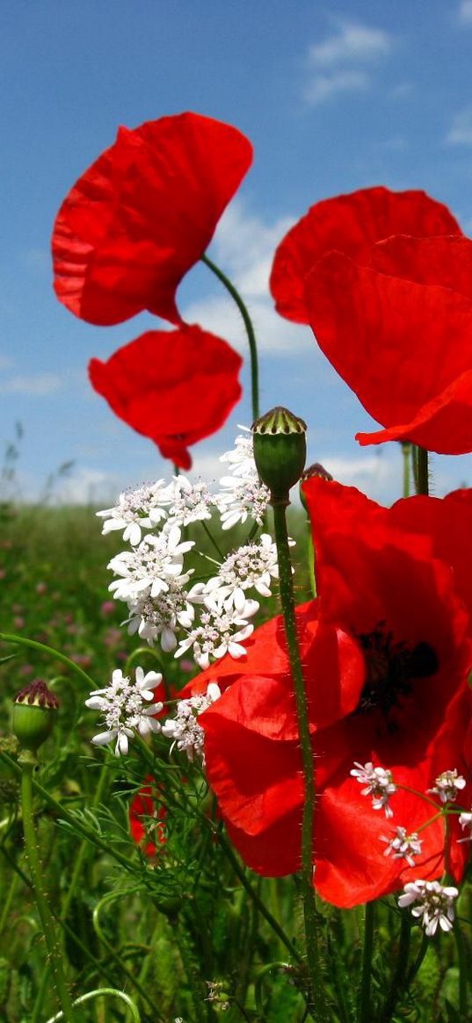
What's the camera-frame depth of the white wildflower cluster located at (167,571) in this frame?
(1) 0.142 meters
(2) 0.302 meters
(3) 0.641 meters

(2) 0.302 meters

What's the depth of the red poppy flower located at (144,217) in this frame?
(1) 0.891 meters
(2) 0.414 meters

(2) 0.414 meters

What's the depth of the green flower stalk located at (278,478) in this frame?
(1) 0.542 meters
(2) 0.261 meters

(2) 0.261 meters

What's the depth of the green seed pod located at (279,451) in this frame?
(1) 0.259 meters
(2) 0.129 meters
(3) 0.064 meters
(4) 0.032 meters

(1) 0.259 meters

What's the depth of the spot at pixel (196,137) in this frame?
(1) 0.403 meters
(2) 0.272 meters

(1) 0.403 meters

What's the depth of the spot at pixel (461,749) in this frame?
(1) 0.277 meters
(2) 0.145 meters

(1) 0.277 meters

